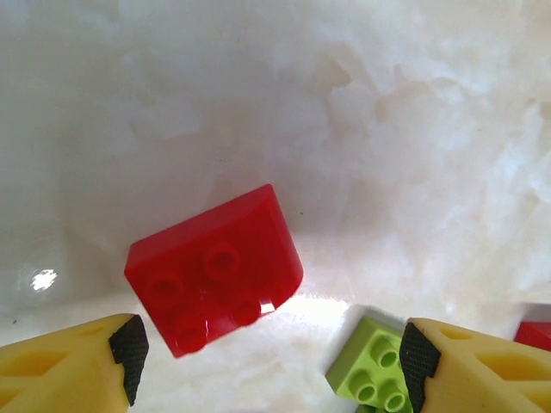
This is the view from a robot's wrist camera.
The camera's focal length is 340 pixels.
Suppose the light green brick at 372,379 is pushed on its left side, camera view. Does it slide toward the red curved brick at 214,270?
No.
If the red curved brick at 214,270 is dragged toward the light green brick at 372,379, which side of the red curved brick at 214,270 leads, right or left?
Right.
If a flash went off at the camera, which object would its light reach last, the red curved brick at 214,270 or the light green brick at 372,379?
The light green brick.
